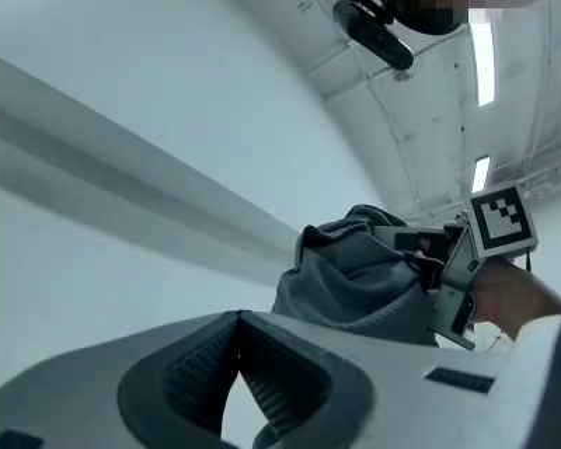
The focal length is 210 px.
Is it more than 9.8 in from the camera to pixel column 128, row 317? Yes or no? Yes
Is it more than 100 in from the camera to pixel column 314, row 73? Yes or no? No
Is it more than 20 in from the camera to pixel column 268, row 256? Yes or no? Yes
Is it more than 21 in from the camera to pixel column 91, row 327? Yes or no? No
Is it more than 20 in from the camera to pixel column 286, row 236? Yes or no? Yes
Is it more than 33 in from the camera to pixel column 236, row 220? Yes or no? No
